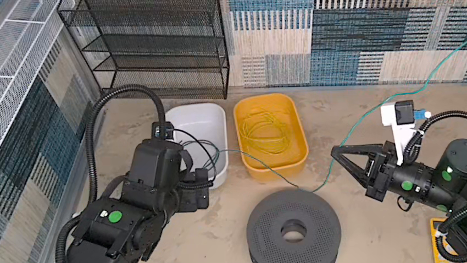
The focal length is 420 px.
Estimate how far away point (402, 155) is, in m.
0.620
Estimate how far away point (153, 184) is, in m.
0.540
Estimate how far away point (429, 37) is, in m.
1.161
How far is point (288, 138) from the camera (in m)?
1.100
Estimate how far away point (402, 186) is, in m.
0.624
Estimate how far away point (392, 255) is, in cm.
91.1
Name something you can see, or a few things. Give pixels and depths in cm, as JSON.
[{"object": "black wire shelf rack", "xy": [148, 36], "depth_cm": 113.0}]
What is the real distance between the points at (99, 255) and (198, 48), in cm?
79.3
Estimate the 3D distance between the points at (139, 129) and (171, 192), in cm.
58.6
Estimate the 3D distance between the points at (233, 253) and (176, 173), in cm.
40.1
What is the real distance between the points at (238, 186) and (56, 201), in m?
0.455
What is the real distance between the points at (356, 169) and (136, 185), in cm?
33.2
